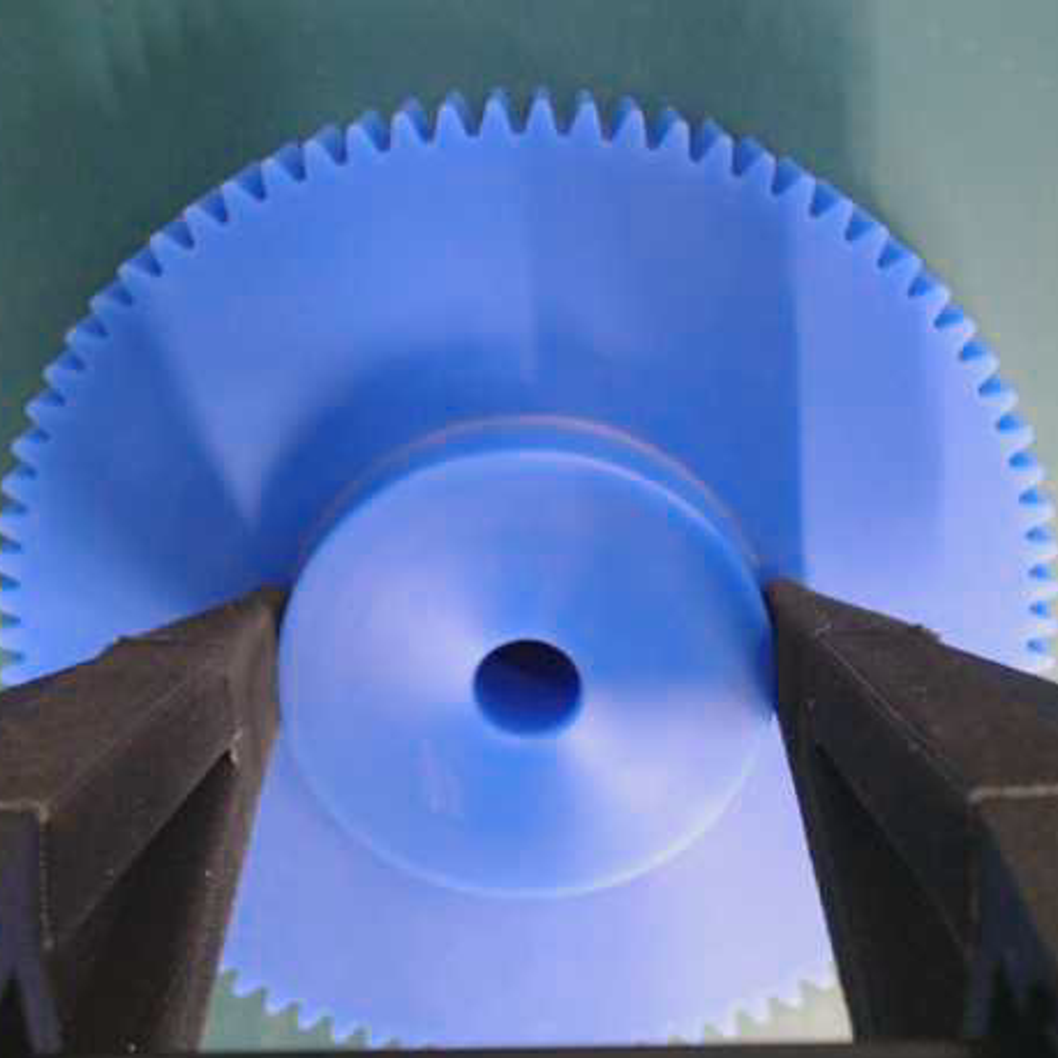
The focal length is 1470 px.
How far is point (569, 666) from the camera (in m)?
0.173
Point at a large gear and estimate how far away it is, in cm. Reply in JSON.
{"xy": [548, 349], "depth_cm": 16.2}
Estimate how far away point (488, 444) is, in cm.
15.9
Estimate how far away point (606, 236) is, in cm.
15.8
